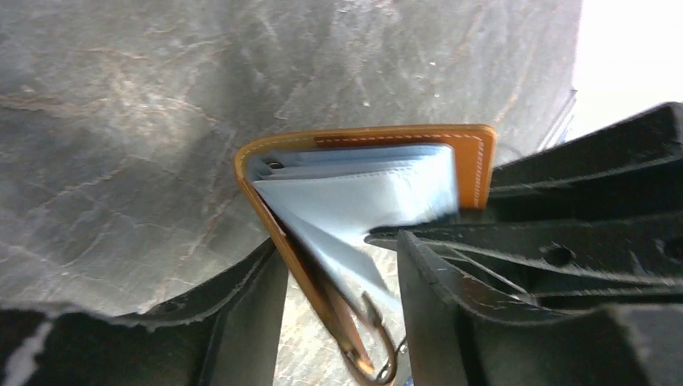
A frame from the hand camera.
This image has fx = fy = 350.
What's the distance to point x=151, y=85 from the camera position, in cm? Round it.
It's roughly 11 centimetres from the lens.
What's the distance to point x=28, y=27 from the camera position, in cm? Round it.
It's roughly 9 centimetres from the lens.
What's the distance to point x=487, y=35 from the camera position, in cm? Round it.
It's roughly 29 centimetres from the lens.
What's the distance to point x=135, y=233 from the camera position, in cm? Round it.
It's roughly 12 centimetres from the lens.
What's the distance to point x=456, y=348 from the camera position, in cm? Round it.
It's roughly 7 centimetres from the lens.
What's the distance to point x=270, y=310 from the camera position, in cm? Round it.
It's roughly 10 centimetres from the lens.
